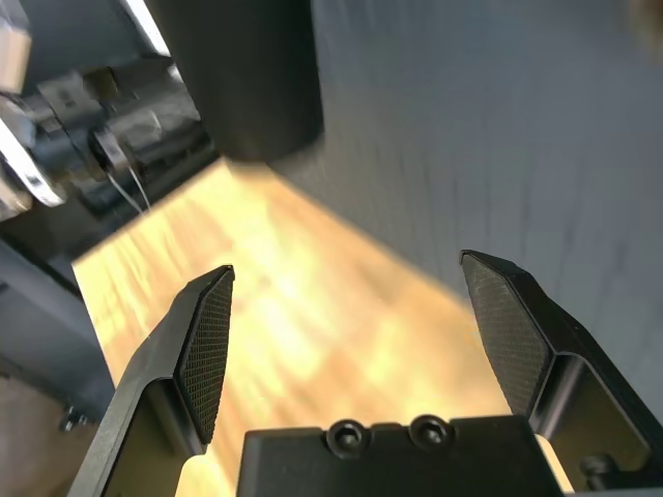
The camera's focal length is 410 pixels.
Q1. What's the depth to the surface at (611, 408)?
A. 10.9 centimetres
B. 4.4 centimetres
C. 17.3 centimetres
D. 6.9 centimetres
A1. D

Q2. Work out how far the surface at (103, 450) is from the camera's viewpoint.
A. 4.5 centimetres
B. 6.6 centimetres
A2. B

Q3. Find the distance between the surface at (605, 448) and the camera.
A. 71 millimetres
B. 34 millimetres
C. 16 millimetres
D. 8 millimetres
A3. A

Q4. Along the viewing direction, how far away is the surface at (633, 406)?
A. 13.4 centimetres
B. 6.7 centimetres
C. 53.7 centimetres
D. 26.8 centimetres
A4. B

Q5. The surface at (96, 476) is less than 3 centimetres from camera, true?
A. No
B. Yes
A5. A

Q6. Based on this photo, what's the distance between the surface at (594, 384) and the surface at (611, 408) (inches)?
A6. 0.2 inches

